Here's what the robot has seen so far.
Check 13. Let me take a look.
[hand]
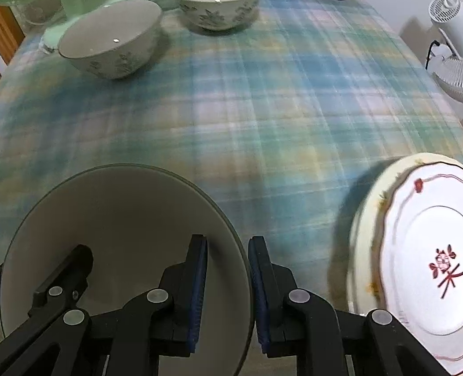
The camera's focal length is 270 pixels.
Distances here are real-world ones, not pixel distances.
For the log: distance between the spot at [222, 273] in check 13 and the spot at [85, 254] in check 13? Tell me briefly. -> Roughly 8.0 cm in a straight line.
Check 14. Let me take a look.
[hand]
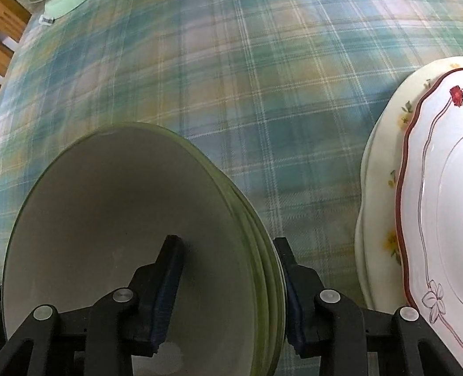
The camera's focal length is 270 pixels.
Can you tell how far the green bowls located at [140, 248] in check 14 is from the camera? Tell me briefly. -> Around 12.5 cm.
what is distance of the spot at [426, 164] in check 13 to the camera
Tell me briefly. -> Somewhere near 18.5 cm.
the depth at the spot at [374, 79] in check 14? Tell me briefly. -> Roughly 16.8 cm from the viewpoint.
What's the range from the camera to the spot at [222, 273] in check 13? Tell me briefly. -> About 10.8 cm from the camera.
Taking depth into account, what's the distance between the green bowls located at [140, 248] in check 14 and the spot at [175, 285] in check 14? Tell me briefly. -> Best guess: 3.8 cm.
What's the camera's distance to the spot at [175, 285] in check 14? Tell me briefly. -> 9.6 cm, roughly.
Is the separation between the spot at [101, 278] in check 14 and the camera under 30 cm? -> yep
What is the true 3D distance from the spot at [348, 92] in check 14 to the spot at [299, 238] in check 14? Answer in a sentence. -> I get 10.8 cm.
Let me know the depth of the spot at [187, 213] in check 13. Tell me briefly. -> Estimated at 11.8 cm.
